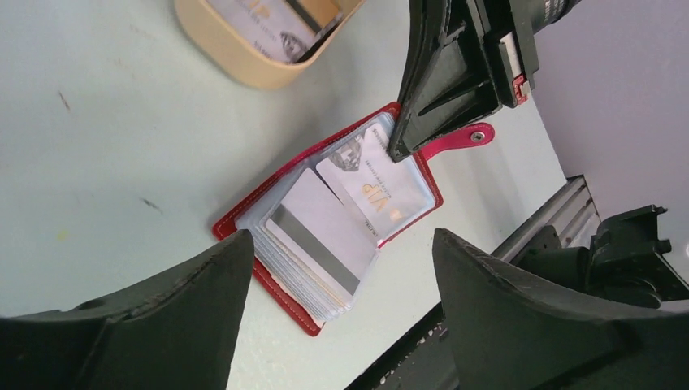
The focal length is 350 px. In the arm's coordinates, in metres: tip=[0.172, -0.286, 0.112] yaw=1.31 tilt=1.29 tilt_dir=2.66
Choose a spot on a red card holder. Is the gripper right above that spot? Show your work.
Red card holder: at (477, 134)
Spot straight below the gripper: (247, 265)
Offset right in the image ≈ 0.120 m
Offset up in the image ≈ 0.091 m
Image right, in the arm's axes = (cos(yaw), sin(yaw)) = (cos(1.31), sin(1.31)) = (0.258, 0.966)
Image up, in the arm's axes = (-sin(yaw), cos(yaw)) = (-0.966, 0.258)
Move = offset right · image right + offset up · image up = 0.120 · (0.258, 0.966) + 0.091 · (-0.966, 0.258) = (-0.057, 0.139) m
Target = tip + move = (0.172, -0.286) + (-0.057, 0.139) = (0.115, -0.147) m
Length of the move = √((-0.057)² + 0.139²) = 0.150 m
Lined up (within 0.02 m)? 0.150 ≥ 0.02, so no
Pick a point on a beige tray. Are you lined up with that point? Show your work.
Beige tray: at (264, 73)
Spot straight below the gripper: (247, 265)
Offset right in the image ≈ -0.014 m, ignoring height (the point only appears right of the landing spot because of the viewpoint)
Offset up in the image ≈ 0.123 m
Image right, in the arm's axes = (cos(yaw), sin(yaw)) = (cos(1.31), sin(1.31)) = (0.258, 0.966)
Image up, in the arm's axes = (-sin(yaw), cos(yaw)) = (-0.966, 0.258)
Move = offset right · image right + offset up · image up = -0.014 · (0.258, 0.966) + 0.123 · (-0.966, 0.258) = (-0.122, 0.018) m
Target = tip + move = (0.172, -0.286) + (-0.122, 0.018) = (0.050, -0.268) m
Length of the move = √((-0.122)² + 0.018²) = 0.123 m
Lined up (within 0.02 m)? 0.123 ≥ 0.02, so no
